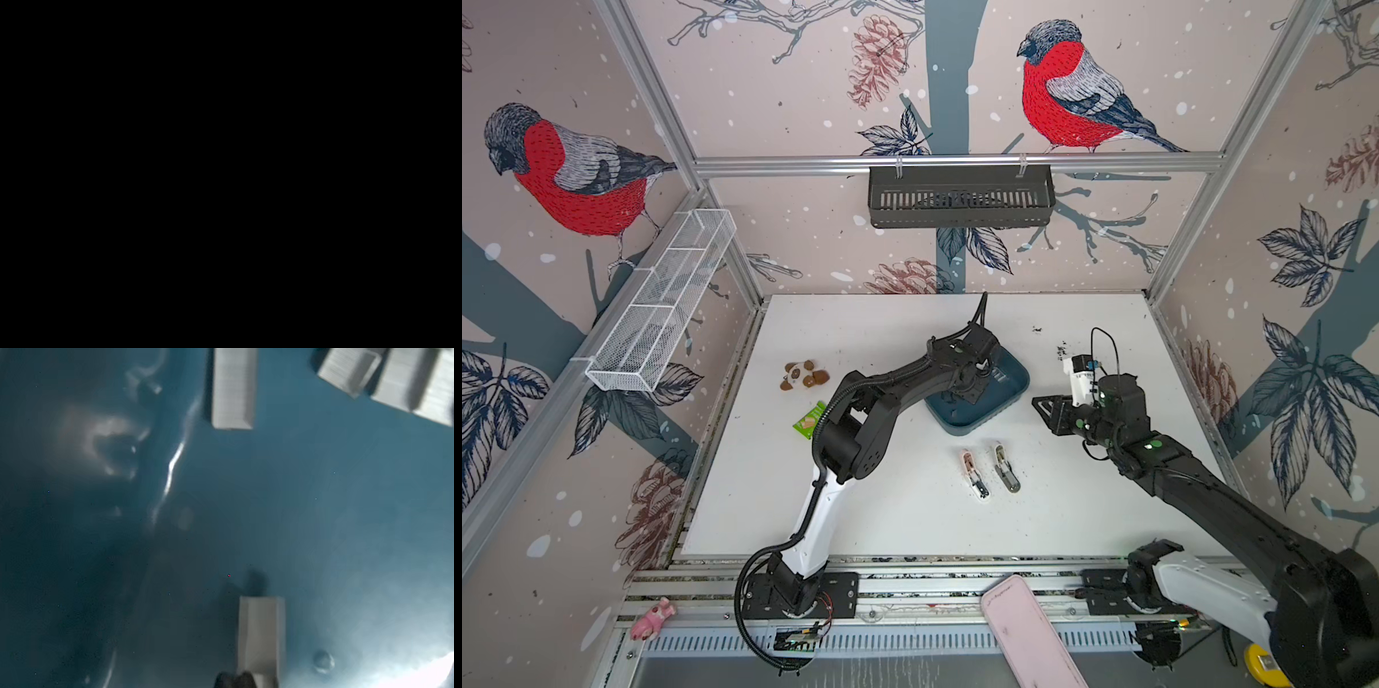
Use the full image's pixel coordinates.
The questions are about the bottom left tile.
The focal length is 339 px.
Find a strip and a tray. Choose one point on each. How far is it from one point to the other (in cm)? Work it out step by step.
Strip: pixel (260, 634), depth: about 10.2 cm
Tray: pixel (15, 514), depth: about 6.3 cm
Difference in the image plane: about 6.0 cm
Depth difference = 10.2 - 6.3 = 3.9 cm
Total distance = sqrt(difference in the image plane^2 + depth difference^2) = sqrt(6.0^2 + 3.9^2) = 7.2 cm
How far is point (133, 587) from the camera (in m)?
0.112
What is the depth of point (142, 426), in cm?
9.2
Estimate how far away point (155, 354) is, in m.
0.085
